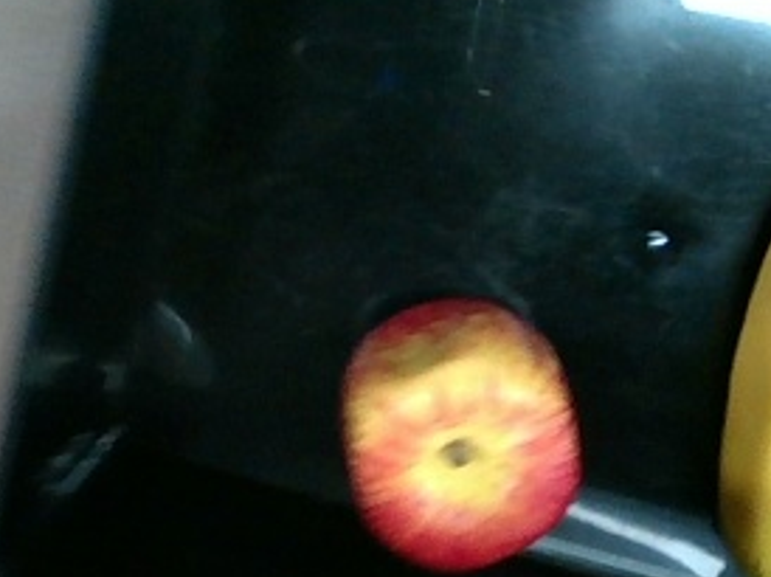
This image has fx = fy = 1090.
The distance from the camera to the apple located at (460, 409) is 286 millimeters.
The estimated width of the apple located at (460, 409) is 61 millimeters.
